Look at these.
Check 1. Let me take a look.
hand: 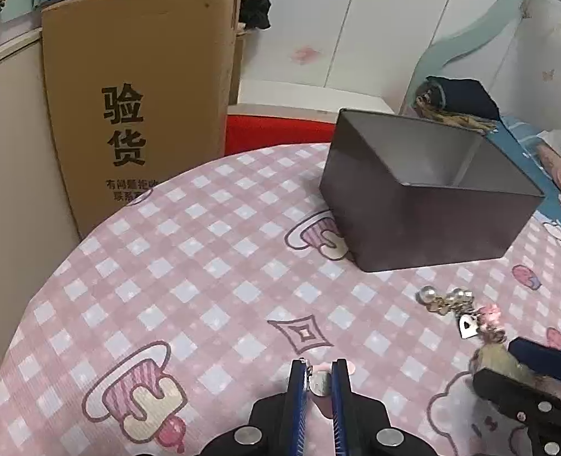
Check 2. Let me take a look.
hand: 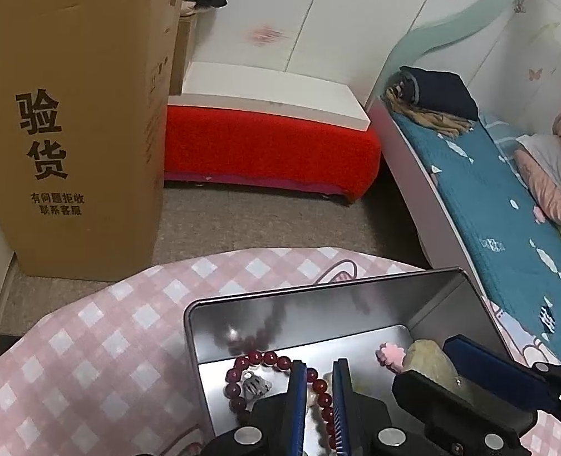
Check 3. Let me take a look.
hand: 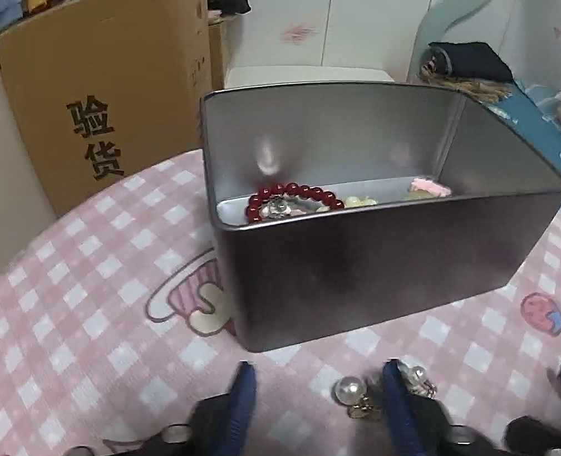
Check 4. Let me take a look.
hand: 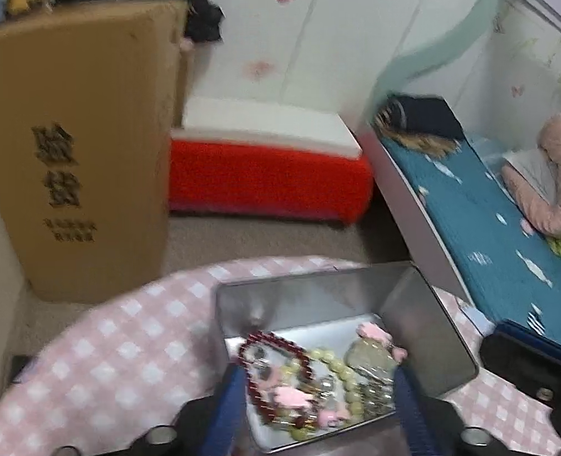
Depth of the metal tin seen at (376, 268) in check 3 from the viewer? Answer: 11 cm
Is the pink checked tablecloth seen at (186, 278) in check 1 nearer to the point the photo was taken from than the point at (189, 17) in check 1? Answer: Yes
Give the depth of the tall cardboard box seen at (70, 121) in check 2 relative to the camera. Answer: 58 cm
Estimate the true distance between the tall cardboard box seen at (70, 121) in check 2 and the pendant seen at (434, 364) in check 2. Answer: 72 cm
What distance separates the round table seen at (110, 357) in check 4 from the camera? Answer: 20 cm
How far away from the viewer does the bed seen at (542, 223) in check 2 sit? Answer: 101 cm
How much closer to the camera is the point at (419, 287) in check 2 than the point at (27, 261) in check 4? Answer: 66 cm
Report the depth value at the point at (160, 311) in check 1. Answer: 17 cm
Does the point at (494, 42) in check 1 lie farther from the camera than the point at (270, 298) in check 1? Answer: Yes
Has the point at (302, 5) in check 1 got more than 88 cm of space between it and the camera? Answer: Yes
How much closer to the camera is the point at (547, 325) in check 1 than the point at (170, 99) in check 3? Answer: 48 cm
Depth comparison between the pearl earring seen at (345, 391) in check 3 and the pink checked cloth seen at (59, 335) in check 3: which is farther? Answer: The pink checked cloth
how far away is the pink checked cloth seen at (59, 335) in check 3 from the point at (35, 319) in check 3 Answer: 2 cm
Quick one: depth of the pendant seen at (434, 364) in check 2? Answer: 13 cm
